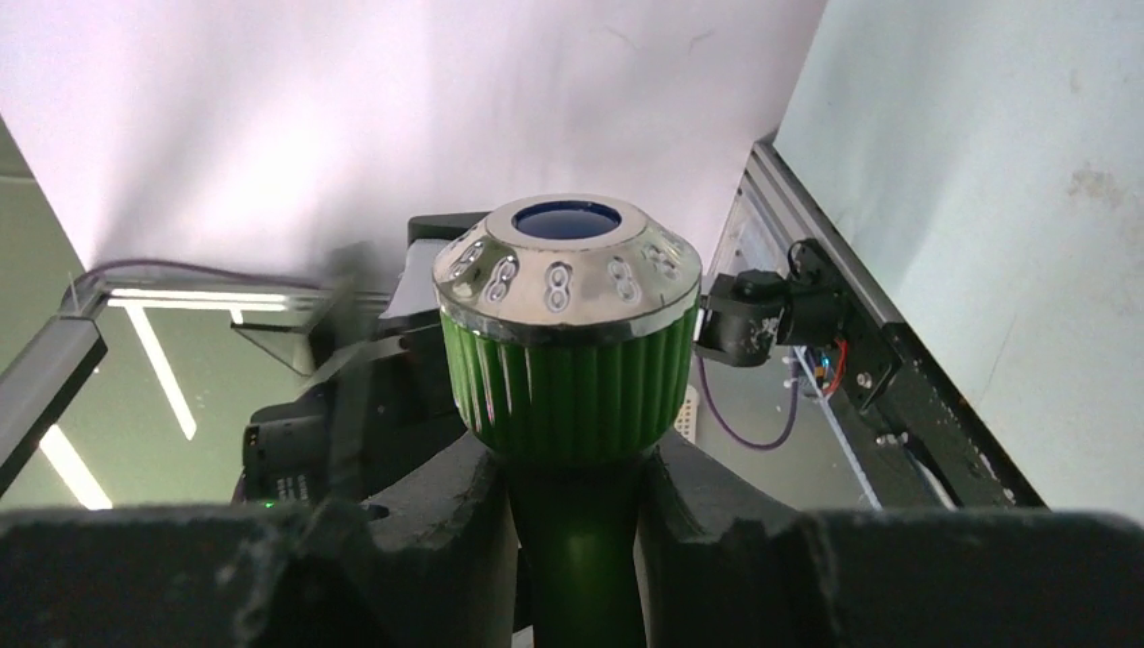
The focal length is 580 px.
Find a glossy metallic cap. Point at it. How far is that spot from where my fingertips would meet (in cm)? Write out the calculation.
Where the fingertips would meet: at (573, 394), depth ~ 14.9 cm
Glossy metallic cap: at (565, 273), depth ~ 6.9 cm
Forward = object depth - fingertip depth = 6.9 - 14.9 = -8.0 cm
Right of the fingertips ~ -0.1 cm
Down from the fingertips ~ -2.4 cm
Distance = sqrt(forward**2 + right**2 + down**2) = sqrt((-8.0)**2 + (-0.1)**2 + (-2.4)**2) = 8.4 cm
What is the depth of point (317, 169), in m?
0.76
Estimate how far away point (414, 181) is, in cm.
78.9
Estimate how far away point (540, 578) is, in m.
0.09
